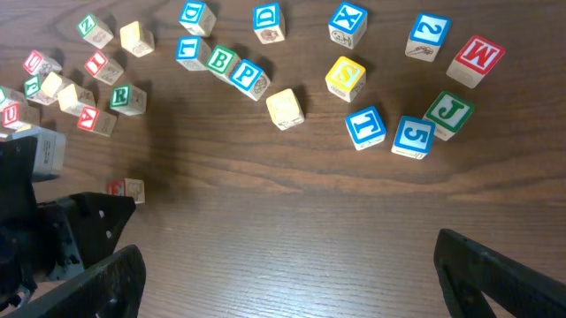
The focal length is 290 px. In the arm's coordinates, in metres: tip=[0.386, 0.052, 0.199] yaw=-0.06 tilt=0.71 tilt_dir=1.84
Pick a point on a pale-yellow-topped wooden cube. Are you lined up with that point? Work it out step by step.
Pale-yellow-topped wooden cube: at (136, 38)
Where the gripper would land, going straight down: (336, 238)
Gap right in the picture ≈ -0.243 m
Gap up in the picture ≈ 0.251 m
Picture right, in the arm's axes = (cos(yaw), sin(yaw)) = (cos(-0.06), sin(-0.06)) = (0.998, -0.060)
Picture up, in the arm's axes = (-sin(yaw), cos(yaw)) = (0.060, 0.998)
Move = gap right * picture right + gap up * picture up = -0.243 * (0.998, -0.060) + 0.251 * (0.060, 0.998) = (-0.227, 0.265) m
Goal = tip + move = (0.386, 0.052) + (-0.227, 0.265) = (0.159, 0.317) m
Length of the move = sqrt((-0.227)^2 + 0.265^2) = 0.349 m
Lined up (within 0.02 m)? 0.349 >= 0.02, so no
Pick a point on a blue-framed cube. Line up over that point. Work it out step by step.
Blue-framed cube: at (364, 123)
Where the gripper would land, going straight down: (336, 238)
Gap right in the picture ≈ 0.035 m
Gap up in the picture ≈ 0.107 m
Picture right, in the arm's axes = (cos(yaw), sin(yaw)) = (cos(-0.06), sin(-0.06)) = (0.998, -0.060)
Picture up, in the arm's axes = (-sin(yaw), cos(yaw)) = (0.060, 0.998)
Move = gap right * picture right + gap up * picture up = 0.035 * (0.998, -0.060) + 0.107 * (0.060, 0.998) = (0.041, 0.105) m
Goal = tip + move = (0.386, 0.052) + (0.041, 0.105) = (0.427, 0.157) m
Length of the move = sqrt(0.041^2 + 0.105^2) = 0.113 m
Lined up already (within 0.02 m)? 0.113 >= 0.02, so no
